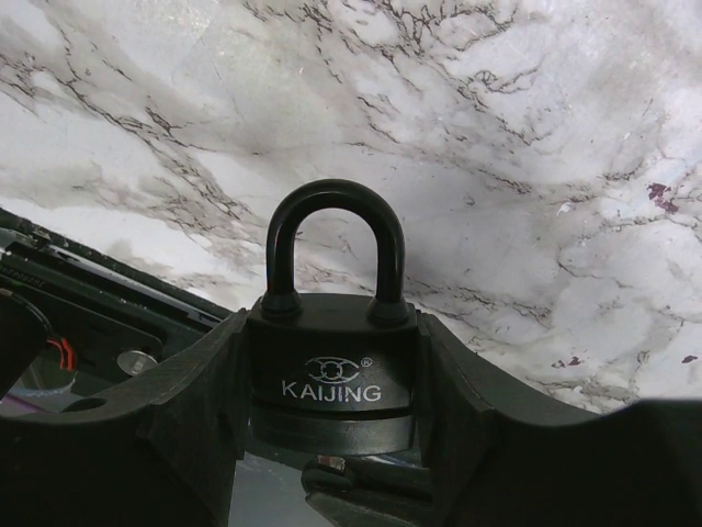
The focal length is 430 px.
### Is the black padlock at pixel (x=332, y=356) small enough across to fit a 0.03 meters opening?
nope

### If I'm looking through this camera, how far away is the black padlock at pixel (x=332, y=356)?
About 12.4 centimeters from the camera.

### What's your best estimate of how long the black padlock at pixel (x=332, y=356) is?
Somewhere around 8.0 centimeters.

